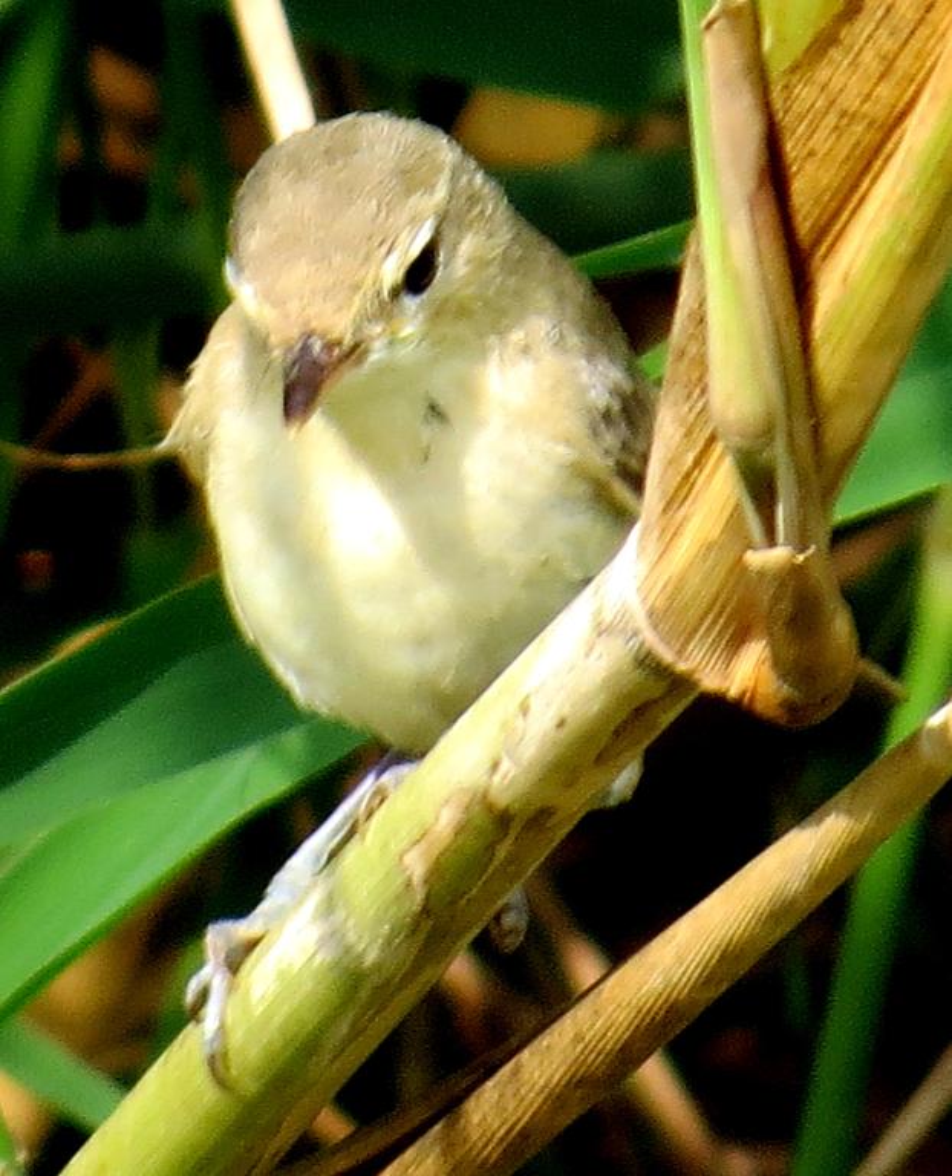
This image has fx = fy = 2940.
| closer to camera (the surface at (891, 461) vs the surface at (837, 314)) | the surface at (837, 314) |
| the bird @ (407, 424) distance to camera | 298 mm |
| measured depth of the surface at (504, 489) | 301 mm |
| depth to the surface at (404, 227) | 292 mm |
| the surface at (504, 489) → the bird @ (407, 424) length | 12 mm |
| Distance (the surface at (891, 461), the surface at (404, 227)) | 54 mm |
